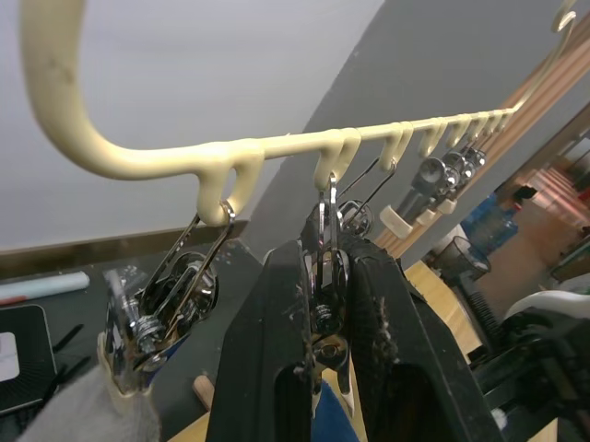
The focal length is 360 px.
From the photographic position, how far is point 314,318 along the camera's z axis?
8.8cm

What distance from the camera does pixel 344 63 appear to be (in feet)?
3.417

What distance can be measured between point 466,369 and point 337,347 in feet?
0.115

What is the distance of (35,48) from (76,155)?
0.020 m

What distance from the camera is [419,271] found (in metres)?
0.566

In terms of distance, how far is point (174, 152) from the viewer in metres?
0.078

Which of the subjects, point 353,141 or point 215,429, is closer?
point 215,429

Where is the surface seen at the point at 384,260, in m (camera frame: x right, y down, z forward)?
(0.020, 0.009, 0.082)

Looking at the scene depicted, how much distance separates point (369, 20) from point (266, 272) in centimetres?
108.4

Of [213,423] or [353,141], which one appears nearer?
[213,423]

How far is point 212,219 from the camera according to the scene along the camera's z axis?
97 mm

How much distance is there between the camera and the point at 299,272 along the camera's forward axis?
7.8 centimetres

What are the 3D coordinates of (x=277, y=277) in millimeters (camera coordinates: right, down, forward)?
(-3, 12, 77)

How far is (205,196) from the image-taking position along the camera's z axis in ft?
0.291

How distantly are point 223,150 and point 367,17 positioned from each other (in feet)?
3.494

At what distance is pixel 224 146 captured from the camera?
8.4 centimetres

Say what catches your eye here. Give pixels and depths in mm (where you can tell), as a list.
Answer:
- metal clip (324, 277): 88 mm
- pale-yellow clip hanger (276, 147)

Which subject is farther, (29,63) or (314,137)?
(314,137)
